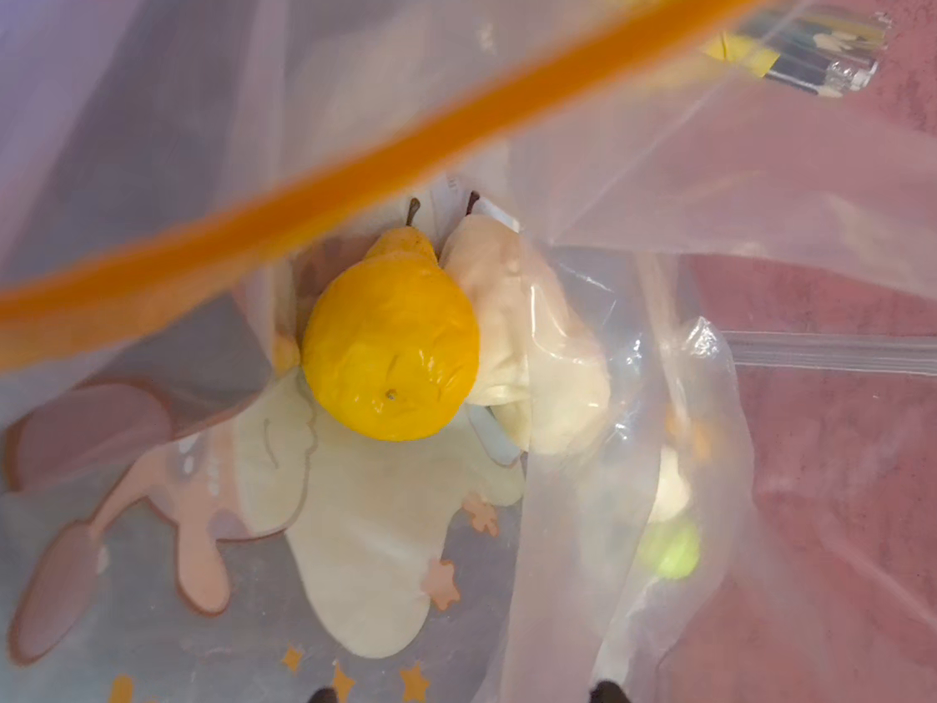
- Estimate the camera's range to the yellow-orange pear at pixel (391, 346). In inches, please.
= 8
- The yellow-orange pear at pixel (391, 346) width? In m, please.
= 0.07
